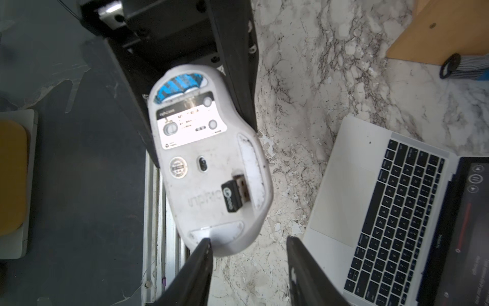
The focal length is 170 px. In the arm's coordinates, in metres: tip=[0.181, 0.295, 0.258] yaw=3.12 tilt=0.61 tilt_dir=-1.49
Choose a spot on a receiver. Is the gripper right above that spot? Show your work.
Receiver: pixel (236, 194)
Spot straight below the gripper: (246, 249)
Offset right in the picture ≈ -0.006 m
Offset up in the picture ≈ 0.029 m
Picture right, in the arm's axes = (cos(yaw), sin(yaw)) = (cos(3.12), sin(3.12)) = (-1.000, 0.022)
Picture up, in the arm's axes = (-sin(yaw), cos(yaw)) = (-0.022, -1.000)
Move = offset right * picture right + offset up * picture up = -0.006 * (-1.000, 0.022) + 0.029 * (-0.022, -1.000) = (0.005, -0.029) m
New position = tip + move = (0.181, 0.295) + (0.005, -0.029) = (0.186, 0.266) m
Distance to move = sqrt(0.005^2 + (-0.029)^2) = 0.029 m
Lined up (within 0.02 m)? 0.029 >= 0.02, so no
